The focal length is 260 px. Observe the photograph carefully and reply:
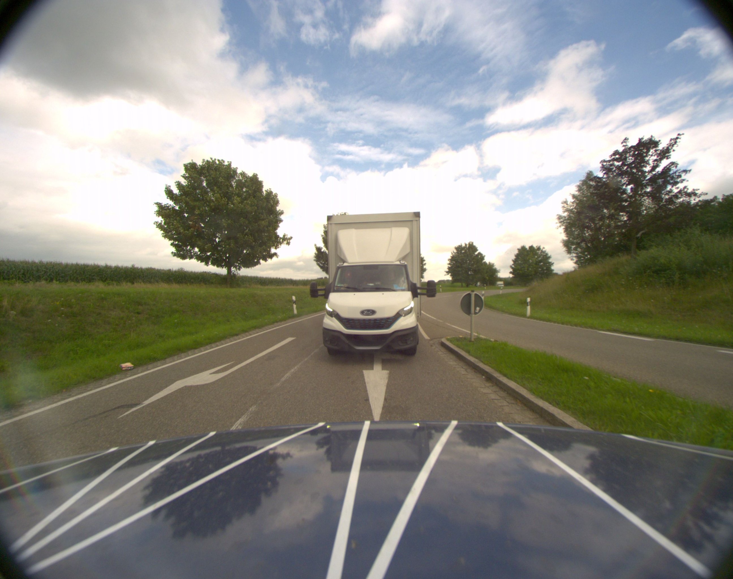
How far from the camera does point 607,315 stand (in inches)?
531

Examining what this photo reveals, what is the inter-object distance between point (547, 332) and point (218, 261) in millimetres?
22745

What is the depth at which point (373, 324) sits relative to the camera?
4838 mm

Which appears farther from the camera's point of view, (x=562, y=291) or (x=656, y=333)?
(x=562, y=291)

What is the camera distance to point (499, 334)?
909 centimetres

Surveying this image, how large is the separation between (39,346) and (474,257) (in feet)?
211

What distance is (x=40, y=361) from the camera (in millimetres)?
5647

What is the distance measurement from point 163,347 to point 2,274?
70.1ft

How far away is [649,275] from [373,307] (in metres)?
18.1

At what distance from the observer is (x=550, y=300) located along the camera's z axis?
1903 centimetres

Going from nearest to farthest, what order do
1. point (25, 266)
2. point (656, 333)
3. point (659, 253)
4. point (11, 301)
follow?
point (11, 301)
point (656, 333)
point (659, 253)
point (25, 266)

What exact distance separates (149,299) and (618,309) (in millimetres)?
21443

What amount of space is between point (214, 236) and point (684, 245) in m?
30.7

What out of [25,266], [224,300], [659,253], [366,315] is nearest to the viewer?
[366,315]

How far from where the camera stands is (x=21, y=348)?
5700 millimetres

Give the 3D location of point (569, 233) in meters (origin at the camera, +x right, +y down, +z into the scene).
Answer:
(20.32, -5.90, 25.92)

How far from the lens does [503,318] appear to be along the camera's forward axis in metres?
14.4

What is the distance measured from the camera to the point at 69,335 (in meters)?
6.65

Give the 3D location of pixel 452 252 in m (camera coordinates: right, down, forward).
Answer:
(20.42, -9.75, 62.36)

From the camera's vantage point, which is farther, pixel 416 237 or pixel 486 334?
pixel 486 334

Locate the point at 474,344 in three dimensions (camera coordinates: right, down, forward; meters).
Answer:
(2.85, 1.39, 6.86)

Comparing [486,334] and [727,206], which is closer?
[486,334]

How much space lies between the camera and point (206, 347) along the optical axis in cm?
721
